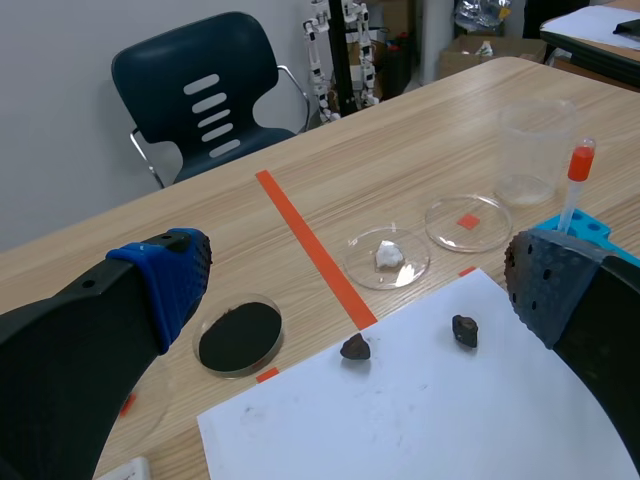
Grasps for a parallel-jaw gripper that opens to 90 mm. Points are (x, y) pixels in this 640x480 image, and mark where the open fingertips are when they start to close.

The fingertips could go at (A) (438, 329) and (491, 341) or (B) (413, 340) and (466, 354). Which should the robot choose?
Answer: A

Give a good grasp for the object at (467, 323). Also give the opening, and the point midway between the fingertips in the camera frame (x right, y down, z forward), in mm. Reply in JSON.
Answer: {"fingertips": [[438, 331], [491, 340]], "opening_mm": 43, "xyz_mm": [120, 76, 333]}

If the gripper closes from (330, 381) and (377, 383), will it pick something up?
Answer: No

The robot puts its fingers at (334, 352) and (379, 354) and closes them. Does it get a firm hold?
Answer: Yes

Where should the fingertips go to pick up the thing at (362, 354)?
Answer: [[329, 355], [380, 344]]

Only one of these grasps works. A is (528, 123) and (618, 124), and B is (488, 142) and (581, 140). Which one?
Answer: B

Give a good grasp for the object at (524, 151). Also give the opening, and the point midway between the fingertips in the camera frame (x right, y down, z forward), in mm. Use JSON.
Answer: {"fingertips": [[488, 137], [580, 143]], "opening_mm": 90, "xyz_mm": [226, -115, 420]}

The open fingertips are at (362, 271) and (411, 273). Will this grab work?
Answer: No

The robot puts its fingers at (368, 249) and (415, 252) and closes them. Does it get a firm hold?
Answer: Yes

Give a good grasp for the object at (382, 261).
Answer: [[366, 259], [411, 255]]

